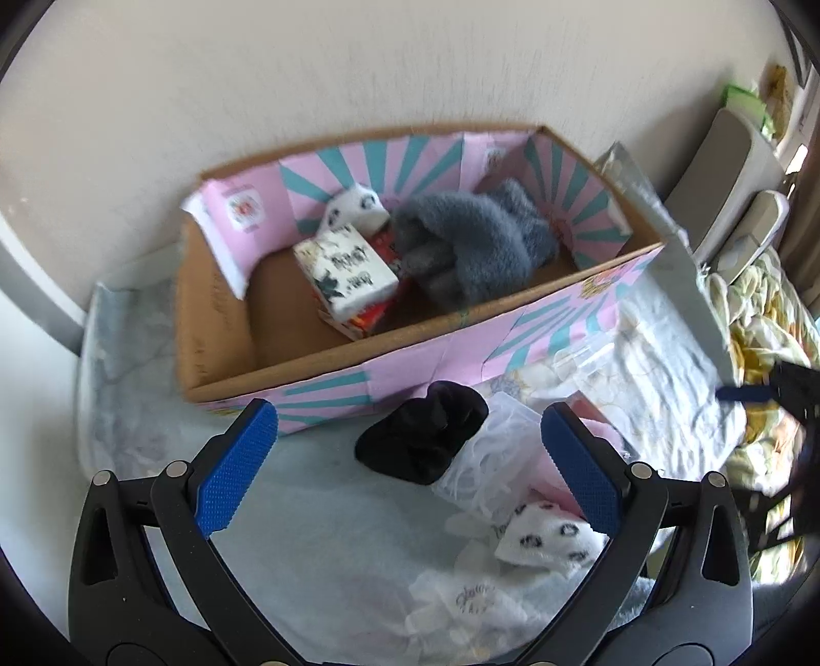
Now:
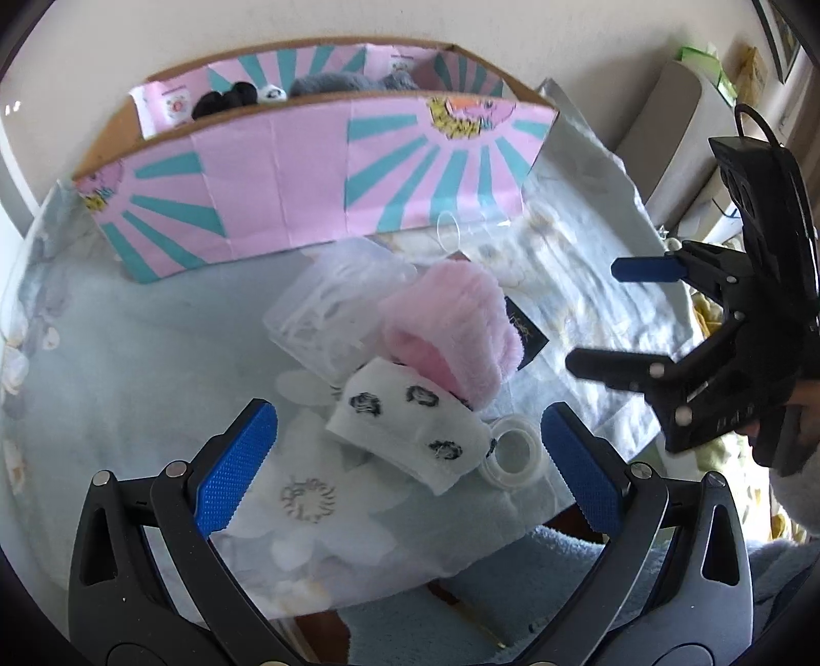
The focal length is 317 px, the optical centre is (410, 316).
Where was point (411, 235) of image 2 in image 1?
[532, 368]
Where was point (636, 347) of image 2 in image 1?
[694, 430]
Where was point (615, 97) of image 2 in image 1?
[668, 146]
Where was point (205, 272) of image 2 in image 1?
[342, 428]
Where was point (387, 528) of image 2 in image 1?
[530, 604]
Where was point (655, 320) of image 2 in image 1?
[708, 399]
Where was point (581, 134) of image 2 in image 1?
[648, 204]
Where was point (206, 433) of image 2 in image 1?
[385, 570]
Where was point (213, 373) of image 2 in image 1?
[382, 524]
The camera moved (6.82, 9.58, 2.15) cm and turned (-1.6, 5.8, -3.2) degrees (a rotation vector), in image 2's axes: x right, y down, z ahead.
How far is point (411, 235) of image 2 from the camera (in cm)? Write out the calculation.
Match in image 1: (532, 368)
Lens distortion: small
Corrected for the turn = (532, 368) rotated by (1.6, -5.8, 3.2) degrees = (493, 363)
Disparity in y = 363 - 235 = 128 px
Pixels from centre = 363 - 316 = 47 px
Depth = (focal length * move down - pixels from centre * move ahead) / disparity = (317 * 9.58 - 47 * 2.15) / 128 = (3036.86 - 101.05) / 128 = 2935.81 / 128 = 22.9 cm
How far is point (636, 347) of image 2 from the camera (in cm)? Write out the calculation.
Match in image 1: (694, 430)
Lens distortion: too large to triangulate
Estimated depth ≈ 21.0 cm
